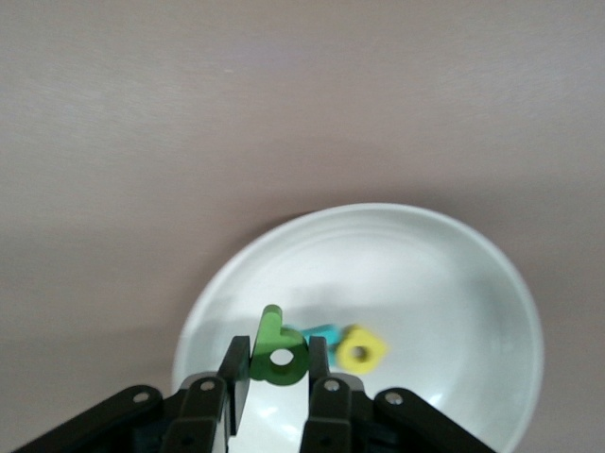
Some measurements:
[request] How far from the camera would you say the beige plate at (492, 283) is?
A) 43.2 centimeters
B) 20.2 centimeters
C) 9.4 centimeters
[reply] B)
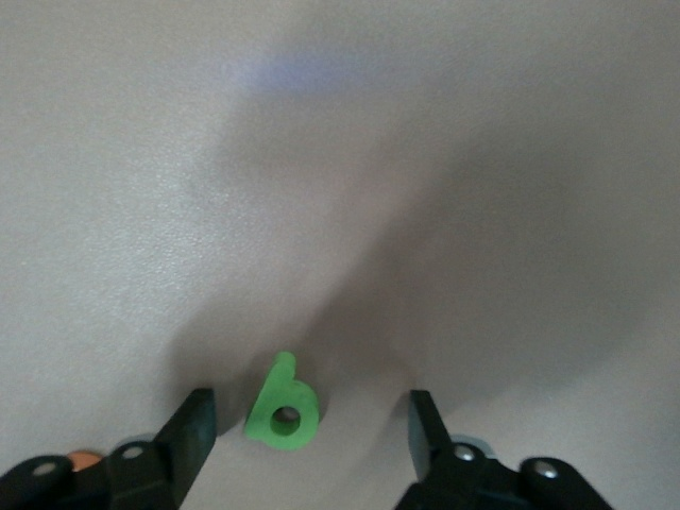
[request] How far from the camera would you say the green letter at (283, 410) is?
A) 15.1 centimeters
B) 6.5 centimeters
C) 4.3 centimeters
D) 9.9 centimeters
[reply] A)
